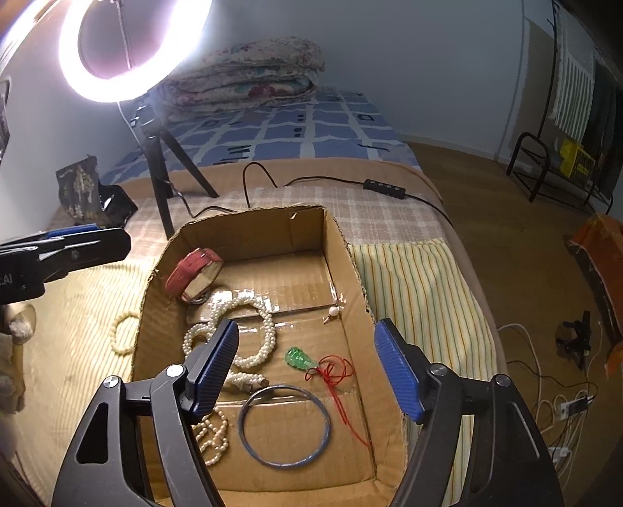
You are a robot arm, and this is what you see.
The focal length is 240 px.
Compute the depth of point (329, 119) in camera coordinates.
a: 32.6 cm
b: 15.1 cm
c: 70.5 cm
c: 70.5 cm
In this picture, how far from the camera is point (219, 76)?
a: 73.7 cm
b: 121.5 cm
a: 73.7 cm
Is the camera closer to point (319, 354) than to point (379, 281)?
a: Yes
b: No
a: Yes
